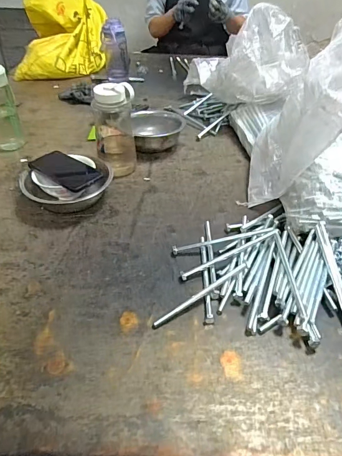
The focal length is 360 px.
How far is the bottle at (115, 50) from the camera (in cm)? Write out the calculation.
Edge pixels: (110, 18), (120, 82)
Physical size ≈ 22.0 cm
Size in the image = √((120 - 110)² + (82 - 18)²) = 65 px
Depth = focal length · physical size / size in the image = 360 · 22.0 / 65 = 121.8 cm
